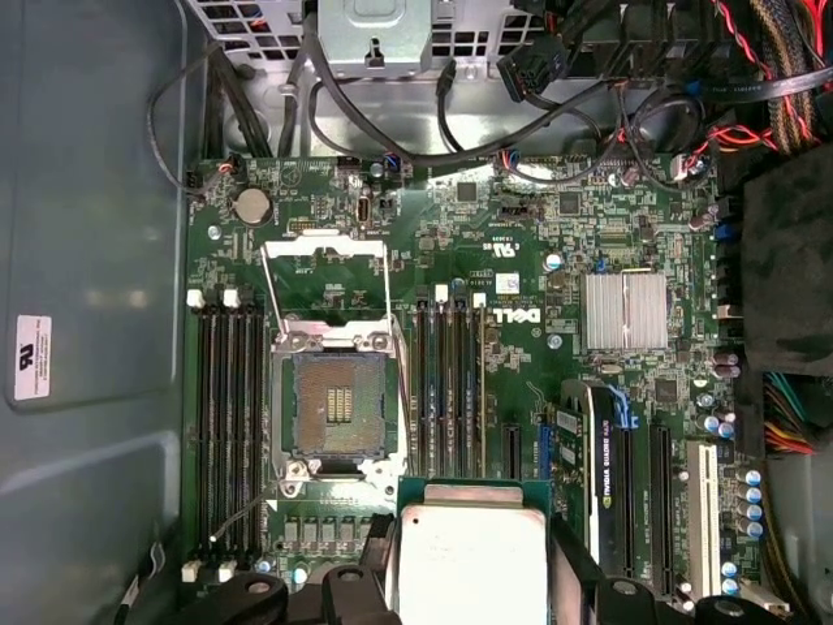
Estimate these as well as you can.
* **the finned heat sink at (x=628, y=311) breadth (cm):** 4.5
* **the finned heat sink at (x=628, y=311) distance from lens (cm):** 28.0
